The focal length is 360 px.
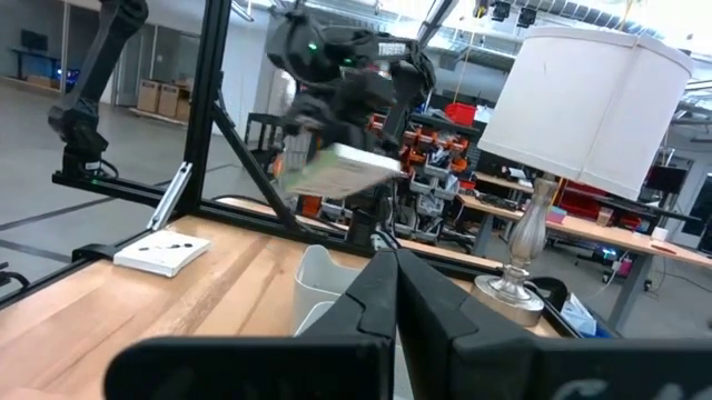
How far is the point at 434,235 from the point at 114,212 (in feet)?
7.54

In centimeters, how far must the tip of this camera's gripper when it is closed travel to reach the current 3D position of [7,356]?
39.4

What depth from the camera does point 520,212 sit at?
94.26 inches

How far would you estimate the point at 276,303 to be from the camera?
1.621 ft

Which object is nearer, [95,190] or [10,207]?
[95,190]

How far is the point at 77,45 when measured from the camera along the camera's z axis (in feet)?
15.31

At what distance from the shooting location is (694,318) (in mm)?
3280

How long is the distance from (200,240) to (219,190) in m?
2.84

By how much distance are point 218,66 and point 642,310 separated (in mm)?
3931

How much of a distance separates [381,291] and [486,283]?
0.65 m

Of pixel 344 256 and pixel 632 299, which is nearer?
pixel 344 256

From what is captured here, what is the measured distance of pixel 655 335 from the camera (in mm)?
2739

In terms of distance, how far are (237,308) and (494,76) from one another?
4798 millimetres

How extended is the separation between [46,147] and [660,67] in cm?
482.1

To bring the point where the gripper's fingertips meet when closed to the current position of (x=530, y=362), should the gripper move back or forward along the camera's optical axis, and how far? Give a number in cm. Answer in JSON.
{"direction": "back", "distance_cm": 7.4}

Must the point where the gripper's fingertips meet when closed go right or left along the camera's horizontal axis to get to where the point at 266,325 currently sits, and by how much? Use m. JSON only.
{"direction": "left", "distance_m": 0.124}

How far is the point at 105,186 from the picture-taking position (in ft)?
2.40

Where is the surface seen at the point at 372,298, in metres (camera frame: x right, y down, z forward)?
(0.003, 0.019, 0.072)

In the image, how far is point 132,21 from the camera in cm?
68.5

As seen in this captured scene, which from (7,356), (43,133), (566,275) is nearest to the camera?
(7,356)

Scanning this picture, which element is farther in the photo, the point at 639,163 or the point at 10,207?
the point at 10,207

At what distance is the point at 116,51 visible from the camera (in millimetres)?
690

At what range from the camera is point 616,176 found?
495 millimetres

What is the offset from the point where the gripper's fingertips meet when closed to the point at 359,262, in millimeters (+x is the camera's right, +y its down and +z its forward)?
(-7, 102, 597)

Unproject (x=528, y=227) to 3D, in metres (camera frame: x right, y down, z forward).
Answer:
(0.295, 0.044, 0.617)

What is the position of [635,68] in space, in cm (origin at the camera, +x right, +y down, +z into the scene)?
(36.6, -17.6, 46.9)

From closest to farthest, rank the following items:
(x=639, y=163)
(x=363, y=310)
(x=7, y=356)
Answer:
(x=363, y=310) < (x=7, y=356) < (x=639, y=163)
